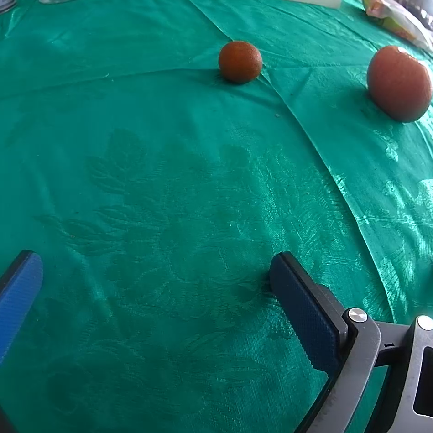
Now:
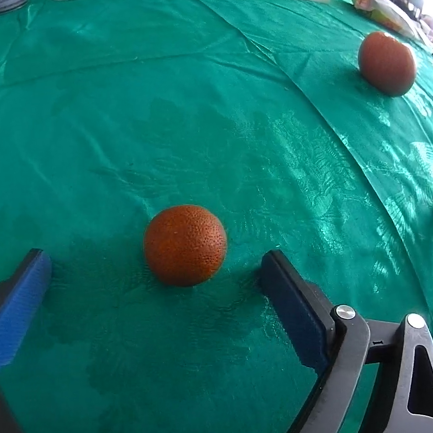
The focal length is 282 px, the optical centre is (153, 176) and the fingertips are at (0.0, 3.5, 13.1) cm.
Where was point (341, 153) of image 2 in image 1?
[335, 201]
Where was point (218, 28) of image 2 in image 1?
[208, 37]
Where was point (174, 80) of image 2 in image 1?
[144, 104]
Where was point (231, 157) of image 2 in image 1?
[192, 209]
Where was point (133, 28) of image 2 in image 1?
[112, 38]
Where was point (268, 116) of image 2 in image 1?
[248, 153]
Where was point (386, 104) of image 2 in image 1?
[395, 132]
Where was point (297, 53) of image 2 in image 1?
[296, 68]
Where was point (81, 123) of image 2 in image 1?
[33, 157]
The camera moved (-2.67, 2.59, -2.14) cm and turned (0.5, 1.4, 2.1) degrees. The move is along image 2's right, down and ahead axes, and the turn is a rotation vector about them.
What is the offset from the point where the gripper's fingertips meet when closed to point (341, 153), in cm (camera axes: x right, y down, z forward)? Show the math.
Same point in image 1: (335, 201)
Lens distortion: too large to triangulate
Depth ≈ 15.1 cm
Right of the camera ≈ 12.0 cm
Down from the camera ≈ -1.4 cm
From the fingertips = (right, down, depth) - fingertips = (12.0, -1.4, 15.1) - (0.0, 3.5, 13.1) = (12.0, -4.9, 2.0) cm
Between the fingers? no
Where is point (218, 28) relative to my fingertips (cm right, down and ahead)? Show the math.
Same point in image 1: (208, 37)
Lens distortion: too large to triangulate
Depth ≈ 25.4 cm
Right of the camera ≈ 6.6 cm
Down from the camera ≈ -15.2 cm
From the fingertips = (right, down, depth) - fingertips = (6.6, -15.2, 25.4) - (0.0, 3.5, 13.1) = (6.6, -18.7, 12.3) cm
Between the fingers? no
